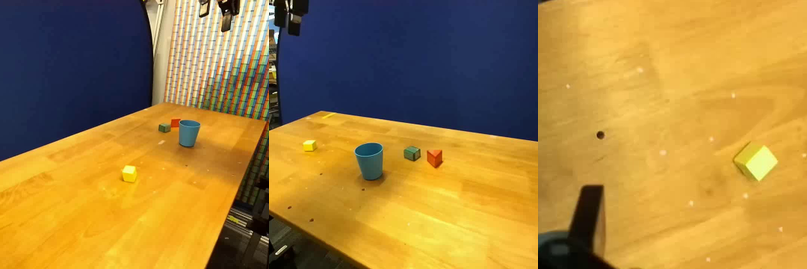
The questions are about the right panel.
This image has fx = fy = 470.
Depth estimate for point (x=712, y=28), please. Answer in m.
about 0.563 m

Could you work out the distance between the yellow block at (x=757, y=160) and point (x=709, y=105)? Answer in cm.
about 8.8 cm

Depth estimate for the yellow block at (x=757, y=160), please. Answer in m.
about 0.563 m

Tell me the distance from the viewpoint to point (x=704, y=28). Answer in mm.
about 560 mm

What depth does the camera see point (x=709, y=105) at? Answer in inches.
about 22.3 in

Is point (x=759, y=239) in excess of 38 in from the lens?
no

